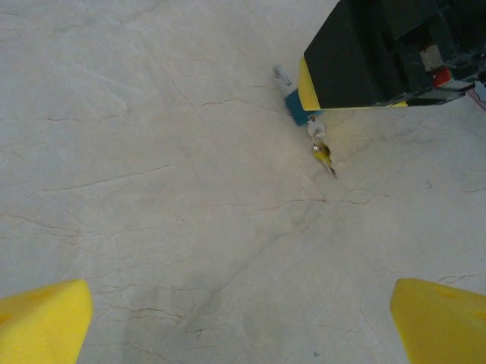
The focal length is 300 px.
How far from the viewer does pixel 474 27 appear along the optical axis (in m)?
0.123

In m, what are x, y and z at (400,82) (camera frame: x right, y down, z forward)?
(0.077, -0.048, 0.141)

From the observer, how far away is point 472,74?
0.134 m

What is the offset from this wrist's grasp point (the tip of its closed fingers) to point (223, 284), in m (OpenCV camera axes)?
(-0.010, 0.028, 0.093)

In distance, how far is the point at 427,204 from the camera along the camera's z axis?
222 millimetres

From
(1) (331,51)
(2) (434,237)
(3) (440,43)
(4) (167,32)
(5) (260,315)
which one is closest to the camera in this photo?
(3) (440,43)

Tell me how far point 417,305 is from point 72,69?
257mm

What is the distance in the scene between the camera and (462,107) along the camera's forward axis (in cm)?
25.9

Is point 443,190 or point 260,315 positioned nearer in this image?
point 260,315

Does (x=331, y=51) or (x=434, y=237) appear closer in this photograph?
(x=331, y=51)

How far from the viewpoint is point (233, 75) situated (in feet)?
0.789

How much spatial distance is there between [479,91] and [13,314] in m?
0.355

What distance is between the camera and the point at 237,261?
19.1cm

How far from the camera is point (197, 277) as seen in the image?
18.5cm

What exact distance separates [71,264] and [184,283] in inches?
2.74

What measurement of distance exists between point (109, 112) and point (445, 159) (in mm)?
264

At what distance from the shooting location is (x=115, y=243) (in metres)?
0.186

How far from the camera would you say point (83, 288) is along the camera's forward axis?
0.092 m

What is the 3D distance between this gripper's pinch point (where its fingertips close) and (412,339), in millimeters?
51

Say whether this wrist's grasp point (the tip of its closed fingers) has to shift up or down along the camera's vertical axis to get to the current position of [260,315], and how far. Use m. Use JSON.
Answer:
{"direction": "down", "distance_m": 0.046}

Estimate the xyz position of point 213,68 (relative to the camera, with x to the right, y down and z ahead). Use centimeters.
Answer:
(-2.1, -9.3, 24.0)

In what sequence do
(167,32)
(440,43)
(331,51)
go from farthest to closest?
(167,32)
(331,51)
(440,43)

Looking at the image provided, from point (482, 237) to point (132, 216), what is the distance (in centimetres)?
25.1

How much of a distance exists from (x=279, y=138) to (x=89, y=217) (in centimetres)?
14.3

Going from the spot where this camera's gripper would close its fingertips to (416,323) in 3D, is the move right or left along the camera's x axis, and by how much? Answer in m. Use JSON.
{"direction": "right", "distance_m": 0.049}

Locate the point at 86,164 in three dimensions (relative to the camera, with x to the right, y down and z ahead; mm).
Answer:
(-103, -12, 201)

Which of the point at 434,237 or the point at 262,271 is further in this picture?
the point at 434,237
